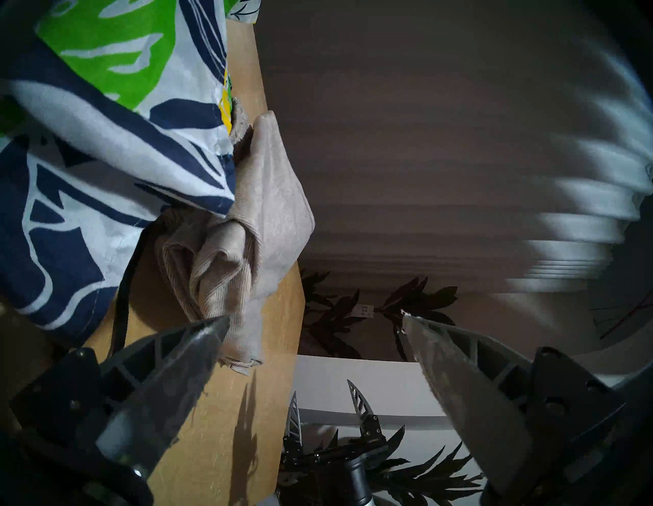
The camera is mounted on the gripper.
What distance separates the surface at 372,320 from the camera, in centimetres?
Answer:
I'd say 149 centimetres.
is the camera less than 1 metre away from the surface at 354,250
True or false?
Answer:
False
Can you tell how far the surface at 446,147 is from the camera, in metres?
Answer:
Depth: 0.95 metres.
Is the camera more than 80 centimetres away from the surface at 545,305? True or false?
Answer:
True
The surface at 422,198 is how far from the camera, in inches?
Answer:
Roughly 45 inches from the viewpoint.
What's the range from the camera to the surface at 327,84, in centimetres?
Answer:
The depth is 83 centimetres.
